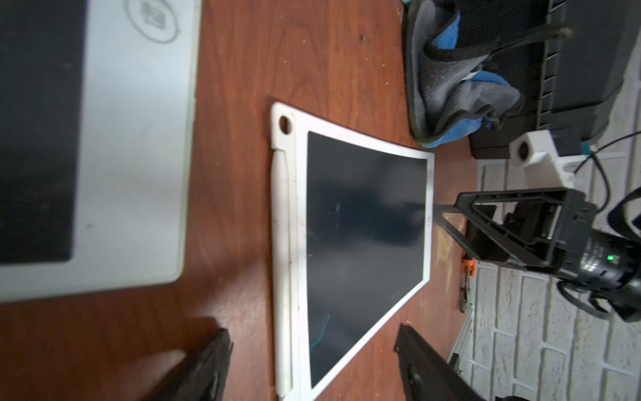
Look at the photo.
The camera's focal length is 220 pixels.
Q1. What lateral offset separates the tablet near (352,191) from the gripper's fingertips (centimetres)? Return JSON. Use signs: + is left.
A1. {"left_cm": -2.6}

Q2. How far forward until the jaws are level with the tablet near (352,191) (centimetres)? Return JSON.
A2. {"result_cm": 8.3}

